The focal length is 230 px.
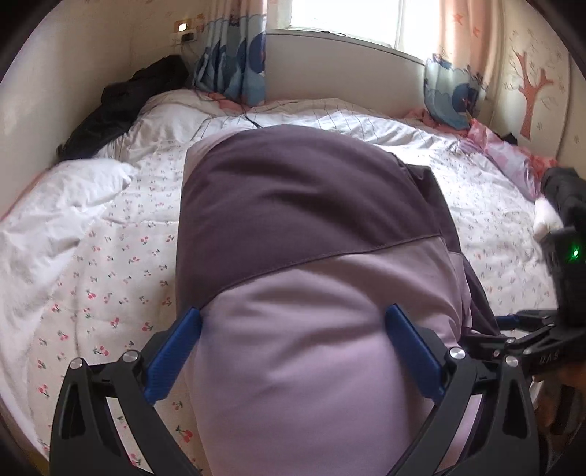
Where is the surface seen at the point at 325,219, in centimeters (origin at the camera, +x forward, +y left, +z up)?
(12.3, -1.7, 1.4)

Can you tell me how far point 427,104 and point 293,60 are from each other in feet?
2.382

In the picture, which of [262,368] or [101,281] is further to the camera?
[101,281]

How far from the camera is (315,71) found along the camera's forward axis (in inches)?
32.21

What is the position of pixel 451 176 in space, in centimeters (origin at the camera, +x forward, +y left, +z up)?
(55.9, -49.8, 21.9)

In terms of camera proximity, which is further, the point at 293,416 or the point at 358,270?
the point at 358,270

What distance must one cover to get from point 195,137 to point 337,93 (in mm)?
716

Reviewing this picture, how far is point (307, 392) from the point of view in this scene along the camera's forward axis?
7.7cm

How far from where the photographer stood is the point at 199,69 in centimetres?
66.0

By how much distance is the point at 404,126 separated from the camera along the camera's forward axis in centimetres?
74.1

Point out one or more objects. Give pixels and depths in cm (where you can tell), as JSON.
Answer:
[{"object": "cherry-print bed sheet", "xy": [120, 263], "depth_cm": 25.2}, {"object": "large two-tone garment", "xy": [304, 233], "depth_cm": 11.7}, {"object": "white pillow", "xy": [55, 220]}]

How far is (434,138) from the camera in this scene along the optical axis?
71.1cm

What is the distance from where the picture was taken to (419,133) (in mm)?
721

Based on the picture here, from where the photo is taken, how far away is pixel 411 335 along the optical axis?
0.273ft

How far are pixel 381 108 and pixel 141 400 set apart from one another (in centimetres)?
129.2

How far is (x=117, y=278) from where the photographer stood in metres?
0.233

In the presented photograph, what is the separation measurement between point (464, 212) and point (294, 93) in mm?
887

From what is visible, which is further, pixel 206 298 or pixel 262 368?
pixel 206 298
